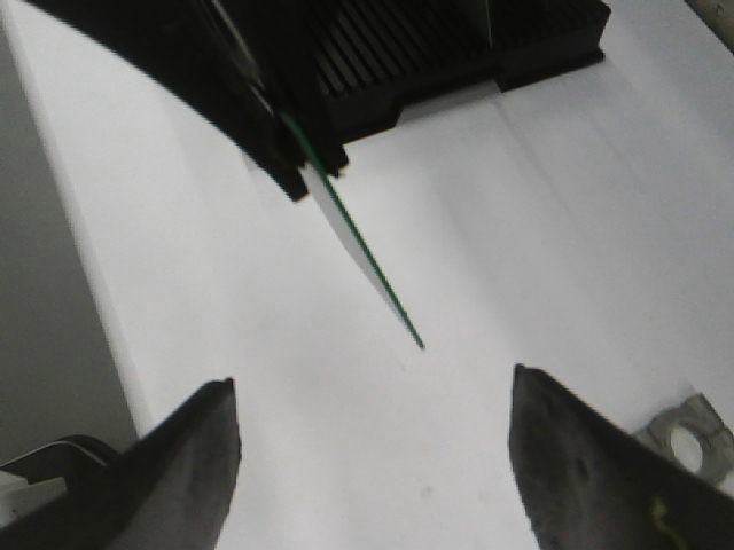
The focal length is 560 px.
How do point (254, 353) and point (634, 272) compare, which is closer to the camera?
Looks like point (254, 353).
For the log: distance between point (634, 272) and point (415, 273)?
Best guess: 13.5 centimeters.
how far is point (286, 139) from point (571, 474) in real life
Close to 8.5 centimeters.
